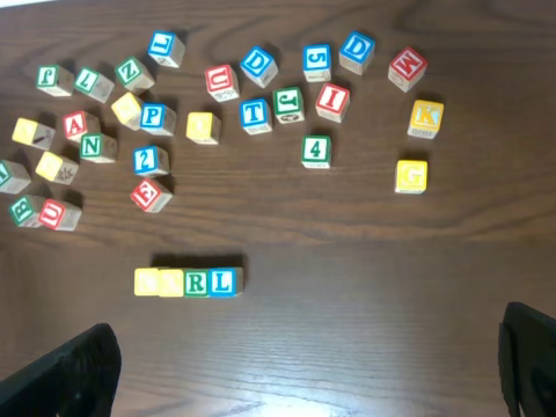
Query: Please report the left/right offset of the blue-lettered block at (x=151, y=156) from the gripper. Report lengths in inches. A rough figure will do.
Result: 7in to the left
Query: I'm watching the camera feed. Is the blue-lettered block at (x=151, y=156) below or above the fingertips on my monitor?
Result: Above
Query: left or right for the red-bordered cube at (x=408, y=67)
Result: Right
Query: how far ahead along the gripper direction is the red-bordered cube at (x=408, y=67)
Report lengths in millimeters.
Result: Approx. 361mm
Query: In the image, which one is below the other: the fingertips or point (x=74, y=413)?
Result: Point (x=74, y=413)
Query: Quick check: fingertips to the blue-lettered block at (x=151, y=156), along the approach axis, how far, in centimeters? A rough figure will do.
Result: Approx. 36cm
